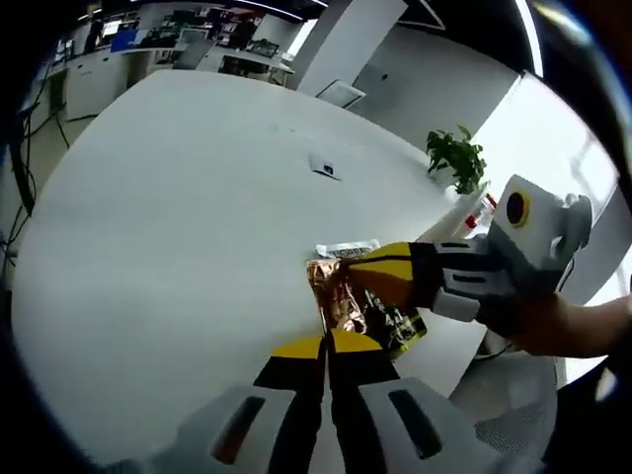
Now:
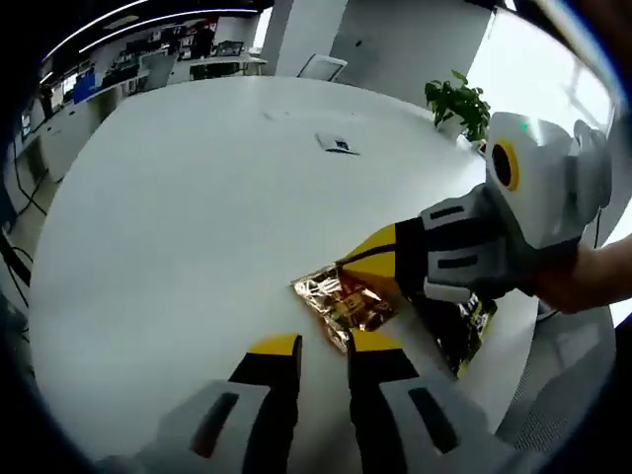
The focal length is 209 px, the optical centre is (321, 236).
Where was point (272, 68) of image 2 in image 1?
[296, 80]
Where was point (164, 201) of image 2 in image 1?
[176, 173]
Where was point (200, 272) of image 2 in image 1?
[191, 230]
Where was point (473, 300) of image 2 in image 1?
[404, 318]
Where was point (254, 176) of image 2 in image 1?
[249, 175]
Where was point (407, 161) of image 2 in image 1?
[383, 196]
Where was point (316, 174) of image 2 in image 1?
[298, 186]
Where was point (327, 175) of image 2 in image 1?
[307, 190]
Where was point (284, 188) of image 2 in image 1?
[270, 190]
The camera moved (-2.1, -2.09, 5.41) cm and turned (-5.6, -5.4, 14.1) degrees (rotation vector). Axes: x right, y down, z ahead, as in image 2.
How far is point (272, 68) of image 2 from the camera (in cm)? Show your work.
Same point in image 1: (296, 80)
Lens distortion: too large to triangulate
Estimated depth ≈ 197.6 cm
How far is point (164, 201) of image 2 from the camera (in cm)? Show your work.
Same point in image 1: (176, 173)
Lens distortion: too large to triangulate
Estimated depth ≈ 16.8 cm
